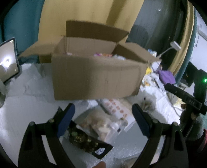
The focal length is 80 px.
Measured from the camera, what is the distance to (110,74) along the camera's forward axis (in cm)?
18.4

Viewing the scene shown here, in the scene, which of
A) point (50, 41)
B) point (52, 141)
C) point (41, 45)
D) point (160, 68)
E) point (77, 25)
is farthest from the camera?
point (160, 68)

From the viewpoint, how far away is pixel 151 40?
736 mm

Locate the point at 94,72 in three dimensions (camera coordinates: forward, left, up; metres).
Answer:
(0.167, 0.017, 0.024)

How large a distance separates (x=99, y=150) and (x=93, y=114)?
3.46 inches

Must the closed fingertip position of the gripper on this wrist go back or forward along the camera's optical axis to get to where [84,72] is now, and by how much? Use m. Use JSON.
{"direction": "forward", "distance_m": 0.030}

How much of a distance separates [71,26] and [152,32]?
2.961 feet

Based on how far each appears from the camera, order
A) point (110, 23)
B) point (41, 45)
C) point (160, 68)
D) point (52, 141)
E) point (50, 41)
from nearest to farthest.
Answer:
point (52, 141), point (41, 45), point (50, 41), point (110, 23), point (160, 68)

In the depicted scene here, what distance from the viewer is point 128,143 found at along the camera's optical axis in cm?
15.1

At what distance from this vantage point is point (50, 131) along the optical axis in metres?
0.052

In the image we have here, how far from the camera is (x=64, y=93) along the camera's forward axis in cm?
16.5

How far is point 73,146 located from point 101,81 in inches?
6.52

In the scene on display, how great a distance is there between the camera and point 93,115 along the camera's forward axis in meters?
0.176

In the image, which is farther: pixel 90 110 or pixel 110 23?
pixel 110 23

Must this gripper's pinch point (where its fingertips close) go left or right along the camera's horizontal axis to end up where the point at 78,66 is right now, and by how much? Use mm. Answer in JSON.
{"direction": "left", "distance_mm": 48}

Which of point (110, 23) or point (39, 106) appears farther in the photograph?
point (110, 23)

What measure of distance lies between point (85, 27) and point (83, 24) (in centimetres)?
2.2

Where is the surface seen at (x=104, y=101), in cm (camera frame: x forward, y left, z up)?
(21.8, -0.4, -5.0)

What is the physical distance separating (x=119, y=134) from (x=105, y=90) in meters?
0.123

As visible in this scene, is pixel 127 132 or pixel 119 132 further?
pixel 127 132

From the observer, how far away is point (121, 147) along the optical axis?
0.141m

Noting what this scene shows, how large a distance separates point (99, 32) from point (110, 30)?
4.4 cm

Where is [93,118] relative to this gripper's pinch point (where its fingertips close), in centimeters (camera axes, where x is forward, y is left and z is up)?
(3.8, 2.0, -4.6)

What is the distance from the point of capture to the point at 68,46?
0.316 m

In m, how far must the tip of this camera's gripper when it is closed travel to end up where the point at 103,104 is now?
0.088

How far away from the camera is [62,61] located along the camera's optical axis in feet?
0.436

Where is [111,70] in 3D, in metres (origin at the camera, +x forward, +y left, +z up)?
(0.180, -0.021, 0.030)
